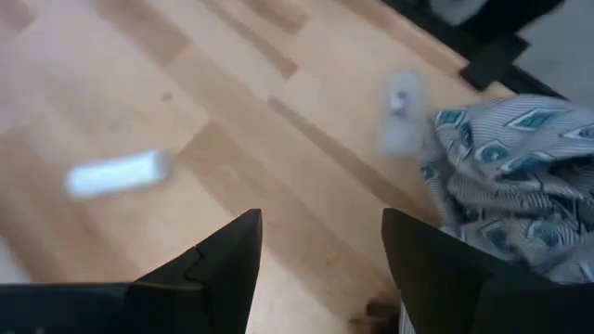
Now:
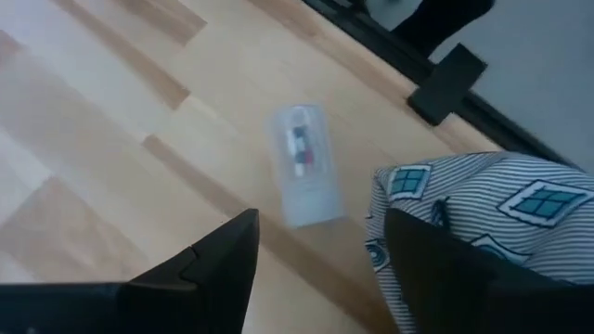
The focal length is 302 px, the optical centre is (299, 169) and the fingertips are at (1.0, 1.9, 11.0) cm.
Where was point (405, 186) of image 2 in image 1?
[447, 119]
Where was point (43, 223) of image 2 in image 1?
[209, 150]
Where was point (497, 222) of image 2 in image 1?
[503, 132]
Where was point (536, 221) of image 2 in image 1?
[528, 129]
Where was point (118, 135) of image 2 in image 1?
[250, 96]
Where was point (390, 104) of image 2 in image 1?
[445, 75]
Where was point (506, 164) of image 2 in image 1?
[516, 101]
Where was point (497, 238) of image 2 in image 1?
[502, 140]
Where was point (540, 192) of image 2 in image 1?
[536, 114]
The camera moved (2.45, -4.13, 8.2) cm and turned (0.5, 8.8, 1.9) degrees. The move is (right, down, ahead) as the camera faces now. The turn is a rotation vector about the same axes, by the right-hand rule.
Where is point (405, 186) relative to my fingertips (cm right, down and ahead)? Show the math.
Match in image 1: (447, 119)
Lens distortion: small
Without the rotation = (447, 119) rotated by (-0.5, -8.8, -1.9) degrees = (391, 121)
Shift in y = 121 − 186 = -65 px
Pixels from centre = 121 − 169 = -48 px
Depth = (focal length × move down − pixels from centre × move ahead) / shift = (302 × (-4.13) − (-48) × 8.2) / (-65) = (-1247.26 − (-393.6)) / (-65) = -853.66 / (-65) = 13.1 cm
Right of the camera = (x − centre x) × depth / focal length = (405 − 299) × 13.1 / 302 = 4.6 cm
Down from the camera = (y − centre y) × depth / focal length = (186 − 169) × 13.1 / 302 = 0.7 cm
From the fingertips = (right, down, depth) − fingertips = (4.6, 0.7, 13.1) − (1.0, 1.9, 11.0) = (3.6, -1.2, 2.1) cm
Between the fingers? no
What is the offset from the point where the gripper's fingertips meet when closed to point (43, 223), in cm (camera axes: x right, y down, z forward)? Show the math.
Match in image 1: (209, 150)
Lens distortion: small
Without the rotation = (209, 150) rotated by (-0.5, -8.8, -1.9) degrees = (155, 156)
Shift in x = 155 − 43 = 112 px
Pixels from centre = 155 − 299 = -144 px
Depth = (focal length × move right − pixels from centre × move ahead) / shift = (302 × 2.45 − (-144) × 8.2) / 112 = (739.9 − (-1180.8)) / 112 = 1920.7 / 112 = 17.1 cm
Right of the camera ≈ -14.7 cm
Down from the camera ≈ 3.1 cm
From the fingertips = (right, down, depth) − fingertips = (-14.7, 3.1, 17.1) − (1.0, 1.9, 11.0) = (-15.7, 1.2, 6.1) cm
Between the fingers? no
